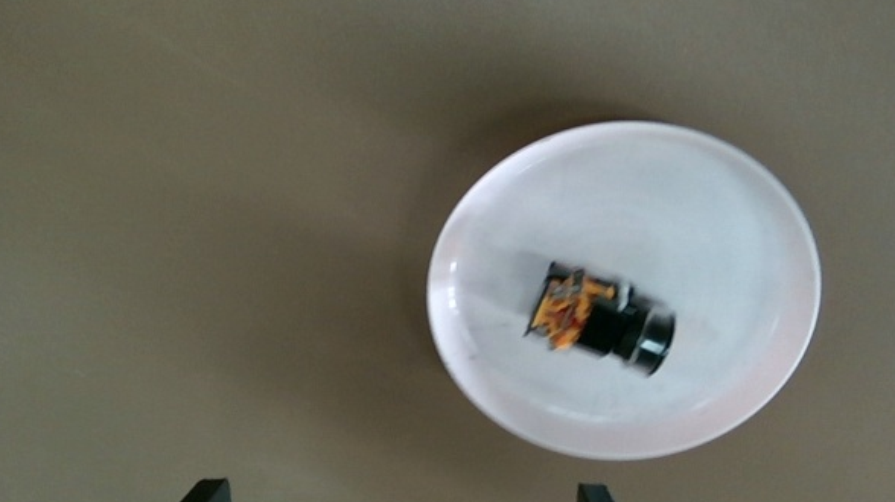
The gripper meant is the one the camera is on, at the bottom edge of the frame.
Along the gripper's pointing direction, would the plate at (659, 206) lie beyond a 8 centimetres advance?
Yes.
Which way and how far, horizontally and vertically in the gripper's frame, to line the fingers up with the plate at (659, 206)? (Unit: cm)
Right: 11.1 centimetres, up: 8.3 centimetres.
